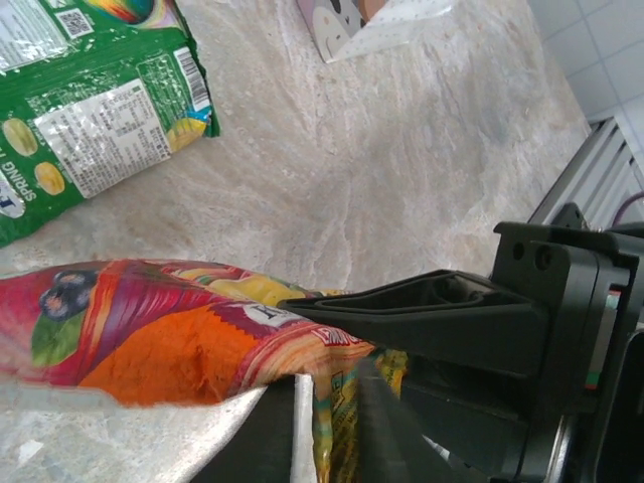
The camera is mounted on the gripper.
By how much, and which way, is the green packet located at [106, 95] off to the side of the gripper? (Unit: meters) No need to be exact. -> left: 0.12 meters
How far does the hand need to go straight ahead to be even with the green packet located at [106, 95]? (Unit: meters) No need to be exact. -> roughly 0.15 meters
To aim at the green packet located at [106, 95], must I shift up or down in what my camera sees? -> up
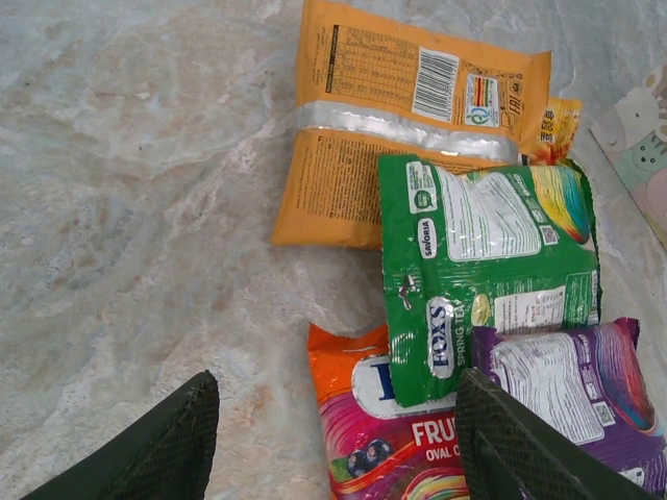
By how much, and which way, is the orange packet located at [386, 85] off to the side of the gripper? (Unit: meters) No need to be exact. -> right: 0.03 meters
How far does the hand need to go straight ahead to be even with the green packet located at [492, 247]? (Unit: meters) No need to be exact. -> roughly 0.13 meters
To aim at the orange packet located at [386, 85], must I shift up or down in what my camera sees? -> up
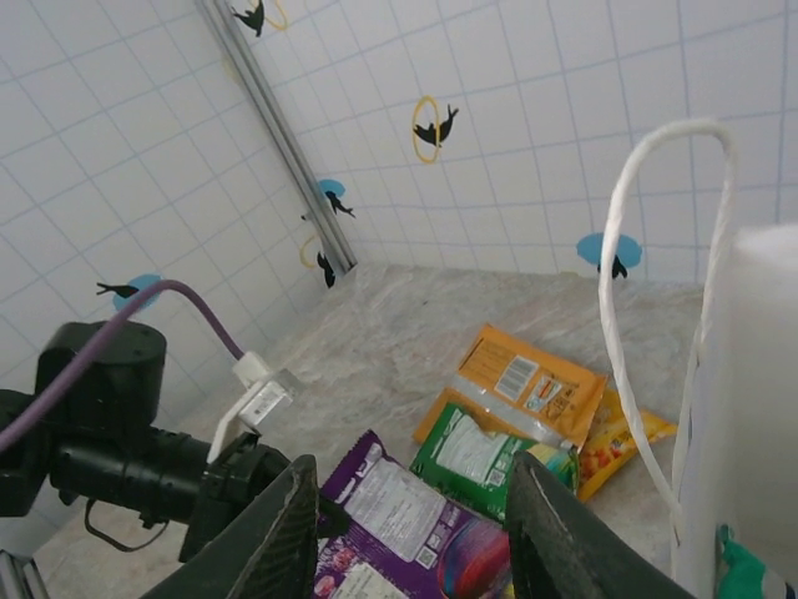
By how much, and which way, is the green packet located at [464, 461] off to the side of the gripper? (Unit: meters) No need to be exact. -> right: 0.05 meters
How far does the hand need to go straight ahead to be even with the purple packet located at [412, 543]? (Unit: meters) No need to be exact. -> roughly 0.17 meters
To aim at the purple packet located at [412, 543], must I shift up or down in what my camera sees? -> down
